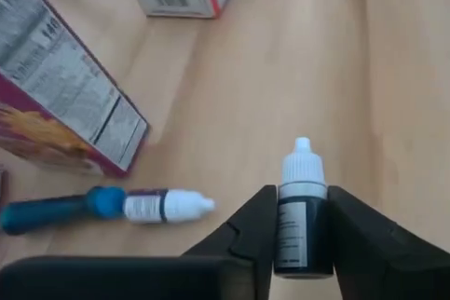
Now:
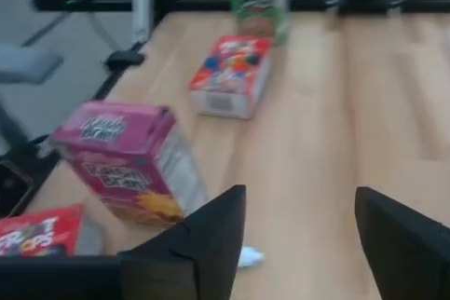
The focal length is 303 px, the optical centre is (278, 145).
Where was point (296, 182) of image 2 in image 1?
[276, 97]
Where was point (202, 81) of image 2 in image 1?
out of view
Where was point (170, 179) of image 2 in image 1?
[32, 82]
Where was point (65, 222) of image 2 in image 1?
out of view
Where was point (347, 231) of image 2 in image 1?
[349, 165]
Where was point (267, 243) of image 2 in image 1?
[229, 186]
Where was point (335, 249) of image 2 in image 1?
hidden
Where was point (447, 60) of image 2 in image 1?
out of view
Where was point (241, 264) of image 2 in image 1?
[184, 217]
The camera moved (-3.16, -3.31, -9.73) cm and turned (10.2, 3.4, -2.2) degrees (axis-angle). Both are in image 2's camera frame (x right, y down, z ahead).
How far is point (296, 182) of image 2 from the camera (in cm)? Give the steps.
In image 1: (276, 97)
Lens distortion: small
Corrected for the turn = (276, 97) rotated by (-10.2, -3.4, 2.2) degrees = (259, 151)
Disparity in x = 259 - 296 = -37 px
Pixels from centre = 259 - 278 = -19 px
Depth = (focal length · move right - pixels from centre · move ahead) / disparity = (303 · (-3.16) - (-19) · (-9.73)) / (-37) = (-957.48 - 184.87) / (-37) = -1142.35 / (-37) = 30.9 cm
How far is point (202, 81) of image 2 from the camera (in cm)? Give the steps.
In image 1: out of view, so can't triangulate
Depth by eye ≈ 35.9 cm
